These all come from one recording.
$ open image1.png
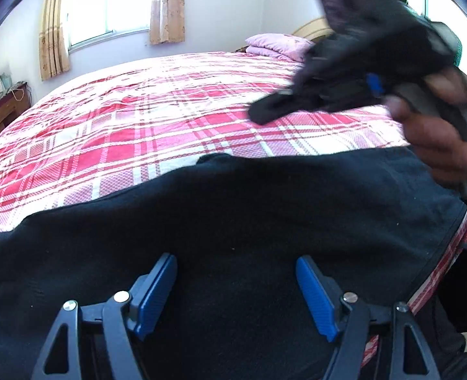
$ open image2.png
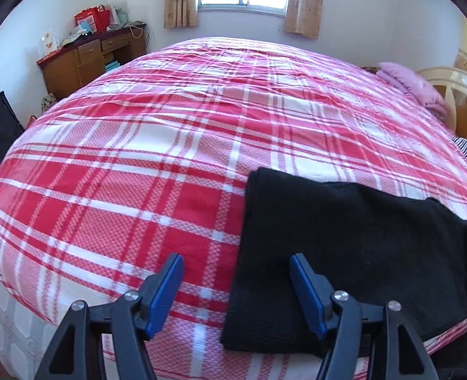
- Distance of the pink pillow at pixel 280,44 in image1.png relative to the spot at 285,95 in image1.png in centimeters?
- ~125.6 cm
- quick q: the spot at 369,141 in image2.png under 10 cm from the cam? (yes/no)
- No
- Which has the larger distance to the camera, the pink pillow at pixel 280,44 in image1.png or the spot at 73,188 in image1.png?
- The pink pillow at pixel 280,44 in image1.png
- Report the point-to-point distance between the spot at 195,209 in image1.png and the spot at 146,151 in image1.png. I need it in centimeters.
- ~10.5 cm
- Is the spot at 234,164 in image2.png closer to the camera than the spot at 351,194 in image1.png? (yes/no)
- No
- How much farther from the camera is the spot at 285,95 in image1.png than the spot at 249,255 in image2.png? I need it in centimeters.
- 3.6 cm
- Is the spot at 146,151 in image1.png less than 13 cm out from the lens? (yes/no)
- No
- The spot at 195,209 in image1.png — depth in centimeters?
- ~11.8 cm
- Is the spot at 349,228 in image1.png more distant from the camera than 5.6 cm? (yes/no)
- Yes
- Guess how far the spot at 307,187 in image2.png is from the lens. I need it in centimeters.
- ~13.6 cm
